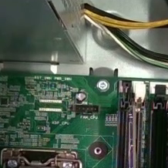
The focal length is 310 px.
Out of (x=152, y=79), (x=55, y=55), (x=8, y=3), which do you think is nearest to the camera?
(x=8, y=3)

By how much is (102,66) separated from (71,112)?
0.04m

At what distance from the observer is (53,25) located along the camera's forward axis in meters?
0.12

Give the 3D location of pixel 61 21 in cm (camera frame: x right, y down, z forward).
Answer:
(-0.8, -2.3, 11.7)

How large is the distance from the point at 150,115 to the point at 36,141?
0.253 ft

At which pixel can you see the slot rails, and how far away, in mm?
[159,146], 187 mm

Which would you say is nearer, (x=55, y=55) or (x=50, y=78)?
(x=55, y=55)

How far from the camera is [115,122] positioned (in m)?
0.20

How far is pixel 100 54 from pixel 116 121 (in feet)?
0.16

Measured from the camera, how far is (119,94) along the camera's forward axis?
202 millimetres

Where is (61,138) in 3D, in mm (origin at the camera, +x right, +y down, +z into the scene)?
(-15, 36, 204)

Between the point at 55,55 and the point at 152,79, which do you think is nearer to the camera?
the point at 55,55

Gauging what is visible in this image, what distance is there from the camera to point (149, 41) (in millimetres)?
214

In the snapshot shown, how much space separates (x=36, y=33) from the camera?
0.438 ft

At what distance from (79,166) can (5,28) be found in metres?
0.11

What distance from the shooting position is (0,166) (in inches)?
8.07

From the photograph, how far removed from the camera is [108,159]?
20.0 cm

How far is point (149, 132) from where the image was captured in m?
0.19
